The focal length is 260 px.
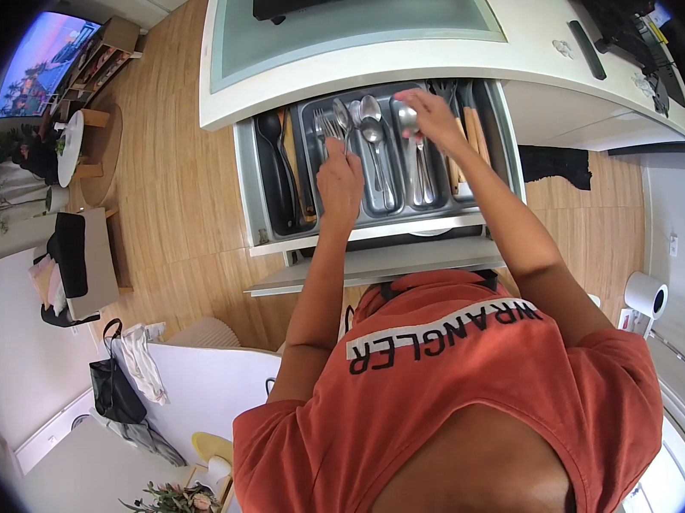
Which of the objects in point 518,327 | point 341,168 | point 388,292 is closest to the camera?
point 518,327

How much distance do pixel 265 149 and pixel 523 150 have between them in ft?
4.009

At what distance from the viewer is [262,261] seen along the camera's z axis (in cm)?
135.0

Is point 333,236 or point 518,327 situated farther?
point 333,236

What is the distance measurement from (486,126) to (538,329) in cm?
44.4

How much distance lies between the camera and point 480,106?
1.385 feet

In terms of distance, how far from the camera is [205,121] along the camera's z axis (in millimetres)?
401

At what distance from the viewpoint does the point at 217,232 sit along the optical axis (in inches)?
56.36

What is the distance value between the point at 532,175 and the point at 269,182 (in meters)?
1.270

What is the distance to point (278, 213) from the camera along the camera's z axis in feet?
1.740

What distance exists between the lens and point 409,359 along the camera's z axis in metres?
0.197

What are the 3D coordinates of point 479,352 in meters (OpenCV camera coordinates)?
(0.101, 0.070, 0.166)

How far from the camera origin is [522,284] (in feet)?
0.952

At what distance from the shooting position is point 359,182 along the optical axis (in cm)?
36.5

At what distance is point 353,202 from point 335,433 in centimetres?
28.2

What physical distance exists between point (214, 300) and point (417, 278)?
1.432 meters

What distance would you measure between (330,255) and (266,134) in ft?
1.070

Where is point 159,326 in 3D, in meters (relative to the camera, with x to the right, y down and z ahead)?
(-0.696, 0.252, 0.791)

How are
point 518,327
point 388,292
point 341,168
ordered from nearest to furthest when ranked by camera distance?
1. point 518,327
2. point 341,168
3. point 388,292

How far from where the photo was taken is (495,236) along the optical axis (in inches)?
12.45

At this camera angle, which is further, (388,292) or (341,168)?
(388,292)

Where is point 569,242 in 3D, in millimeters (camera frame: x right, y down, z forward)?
(1245, -98, 1053)
